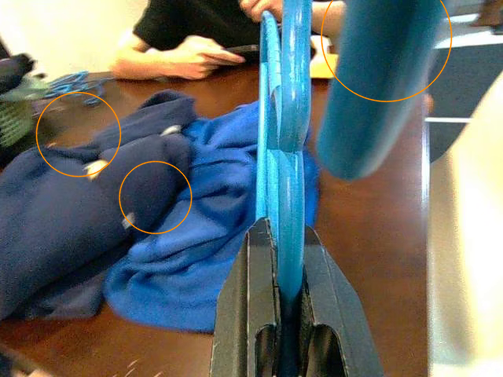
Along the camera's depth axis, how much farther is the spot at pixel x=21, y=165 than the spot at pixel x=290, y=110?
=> ~186 millimeters.
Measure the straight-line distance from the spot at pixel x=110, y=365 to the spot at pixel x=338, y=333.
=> ~173 millimeters.
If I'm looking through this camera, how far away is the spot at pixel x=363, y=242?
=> ~222 millimeters.
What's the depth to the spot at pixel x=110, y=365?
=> ~183 millimeters.
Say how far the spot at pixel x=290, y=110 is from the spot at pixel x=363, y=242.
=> ~176 millimeters.
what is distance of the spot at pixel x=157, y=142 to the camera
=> ~264 millimeters.
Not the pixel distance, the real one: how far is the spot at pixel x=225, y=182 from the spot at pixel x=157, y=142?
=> ~70 millimeters.
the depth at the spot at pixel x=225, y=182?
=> ~244 millimeters.
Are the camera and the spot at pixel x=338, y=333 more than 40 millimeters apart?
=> Yep.
